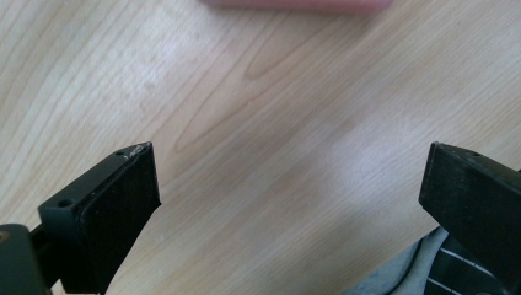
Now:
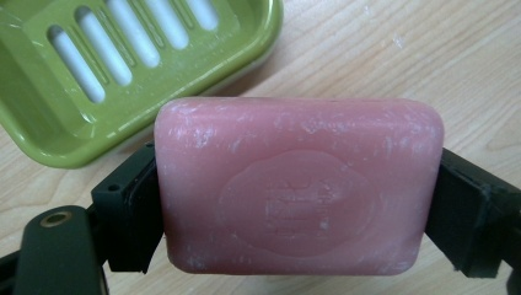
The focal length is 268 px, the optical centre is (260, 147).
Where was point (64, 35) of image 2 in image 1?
out of view
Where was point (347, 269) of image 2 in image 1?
moved
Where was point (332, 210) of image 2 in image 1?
out of view
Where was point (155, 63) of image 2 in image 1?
out of view
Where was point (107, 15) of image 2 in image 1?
out of view
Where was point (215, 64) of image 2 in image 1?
out of view
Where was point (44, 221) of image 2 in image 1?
on the gripper
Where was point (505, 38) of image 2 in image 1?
out of view
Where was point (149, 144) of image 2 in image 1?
on the gripper
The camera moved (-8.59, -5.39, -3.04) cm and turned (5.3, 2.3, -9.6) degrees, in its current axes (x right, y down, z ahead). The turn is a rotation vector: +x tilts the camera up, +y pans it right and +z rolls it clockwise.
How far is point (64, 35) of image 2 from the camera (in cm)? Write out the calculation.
Match in image 1: out of view, so can't triangulate
Depth ≈ 13.2 cm
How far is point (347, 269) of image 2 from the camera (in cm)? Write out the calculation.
Match in image 1: it moved, so can't triangulate
Depth ≈ 7.2 cm
